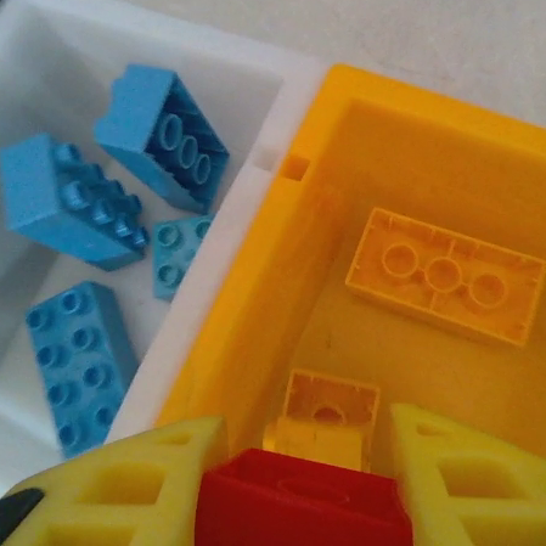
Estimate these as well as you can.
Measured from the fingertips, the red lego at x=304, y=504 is 2.7 cm away.
